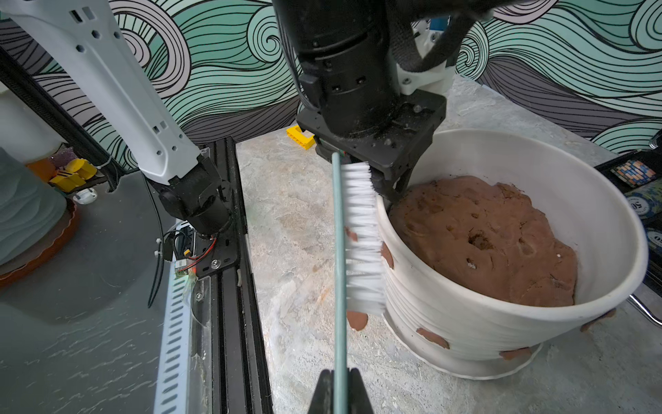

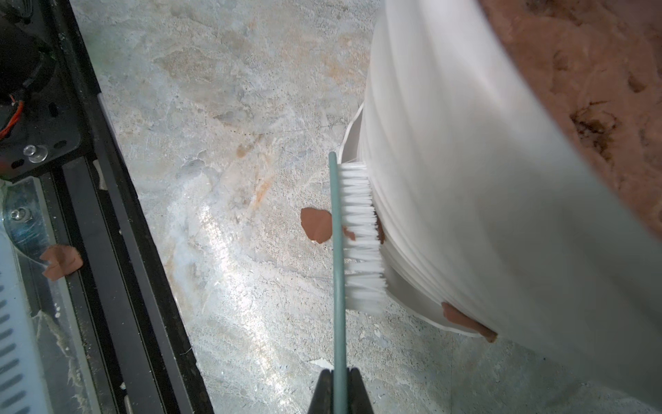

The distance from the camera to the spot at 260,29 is 205 mm.
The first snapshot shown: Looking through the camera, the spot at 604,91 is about 457 mm away.
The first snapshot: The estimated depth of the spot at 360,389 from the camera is 71 mm.
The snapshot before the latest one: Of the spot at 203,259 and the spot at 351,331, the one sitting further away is the spot at 203,259.
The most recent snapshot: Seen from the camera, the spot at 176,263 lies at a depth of 189 mm.
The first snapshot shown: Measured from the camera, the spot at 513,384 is 253 mm away.
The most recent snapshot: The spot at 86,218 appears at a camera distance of 188 mm.
